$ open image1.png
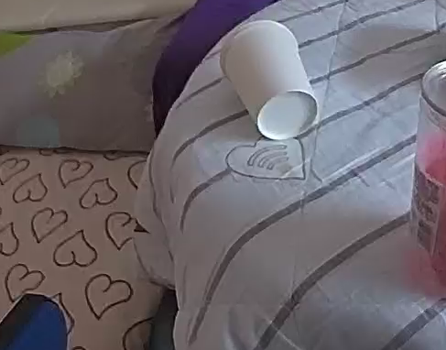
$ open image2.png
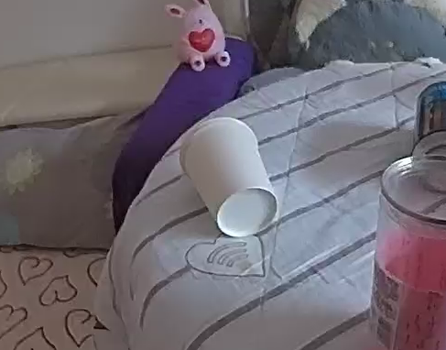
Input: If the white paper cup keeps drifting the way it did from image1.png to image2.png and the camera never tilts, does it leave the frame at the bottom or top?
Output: Bottom.
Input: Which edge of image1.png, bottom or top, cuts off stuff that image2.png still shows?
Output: Top.
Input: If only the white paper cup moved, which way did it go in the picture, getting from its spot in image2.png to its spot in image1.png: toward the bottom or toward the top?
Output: Toward the top.
